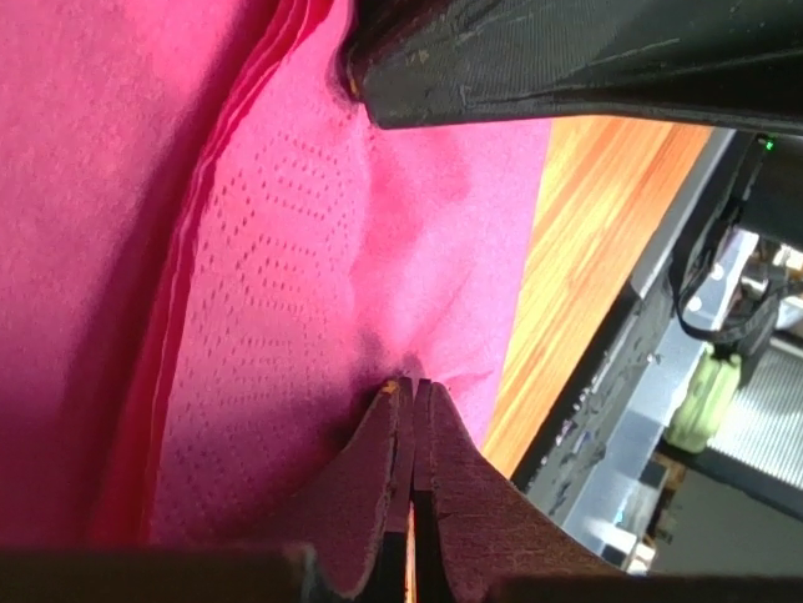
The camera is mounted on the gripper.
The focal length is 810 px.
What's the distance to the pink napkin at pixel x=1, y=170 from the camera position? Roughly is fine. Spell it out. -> Seven centimetres
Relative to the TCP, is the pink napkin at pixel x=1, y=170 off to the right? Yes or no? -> No
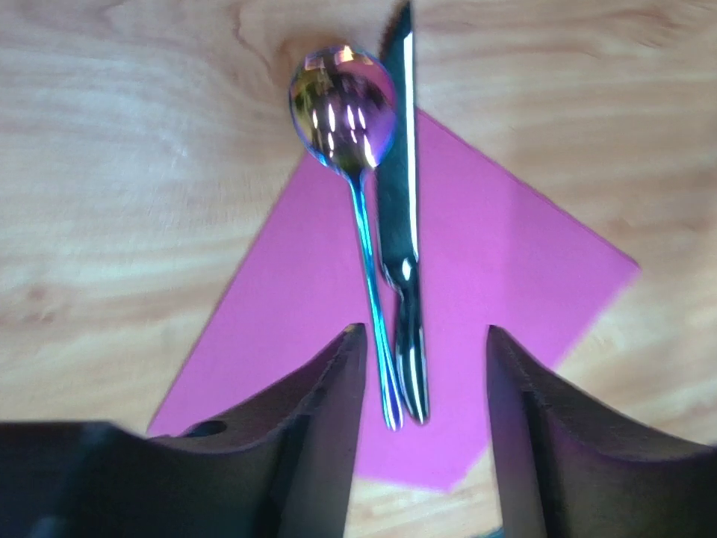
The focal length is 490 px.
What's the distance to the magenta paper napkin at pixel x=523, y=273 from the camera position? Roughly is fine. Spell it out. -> Twenty-six centimetres
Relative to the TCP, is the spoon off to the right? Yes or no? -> No
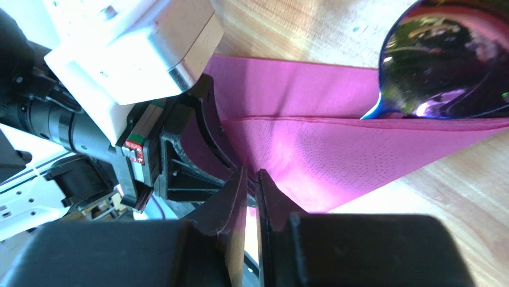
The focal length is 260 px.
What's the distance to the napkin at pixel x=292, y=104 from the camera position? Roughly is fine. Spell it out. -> Fifteen centimetres
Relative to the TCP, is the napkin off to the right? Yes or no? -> Yes
